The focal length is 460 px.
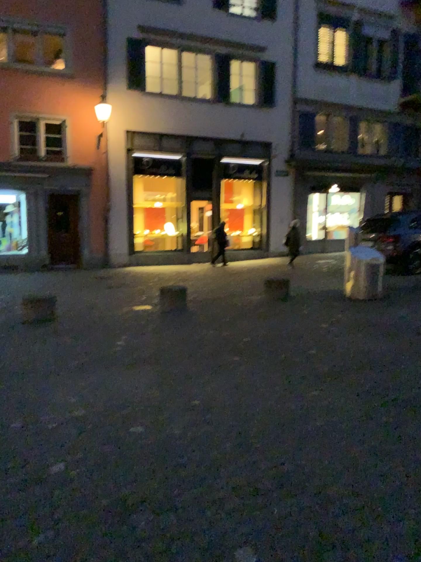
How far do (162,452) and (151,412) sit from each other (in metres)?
0.65

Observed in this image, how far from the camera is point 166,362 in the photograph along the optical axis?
4.73m

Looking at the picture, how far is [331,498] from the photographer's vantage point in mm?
2248

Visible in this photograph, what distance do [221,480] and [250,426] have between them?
0.73 meters

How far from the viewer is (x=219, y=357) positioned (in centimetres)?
485

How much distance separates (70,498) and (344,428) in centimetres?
175

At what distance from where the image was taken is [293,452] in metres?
2.73

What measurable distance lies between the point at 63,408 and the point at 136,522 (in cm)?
165

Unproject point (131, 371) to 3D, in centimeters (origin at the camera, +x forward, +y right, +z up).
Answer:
(446, -75, -92)

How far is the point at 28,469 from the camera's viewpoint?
260cm

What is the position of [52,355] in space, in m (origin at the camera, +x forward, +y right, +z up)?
(4.98, -1.68, -0.86)

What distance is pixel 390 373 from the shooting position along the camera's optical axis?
4.16m

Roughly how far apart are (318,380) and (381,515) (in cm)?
200

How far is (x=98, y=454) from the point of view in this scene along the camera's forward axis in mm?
2762

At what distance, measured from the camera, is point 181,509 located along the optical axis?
7.14ft

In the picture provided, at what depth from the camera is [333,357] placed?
187 inches

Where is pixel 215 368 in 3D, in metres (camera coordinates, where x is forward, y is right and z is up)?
(4.48, 0.05, -0.90)
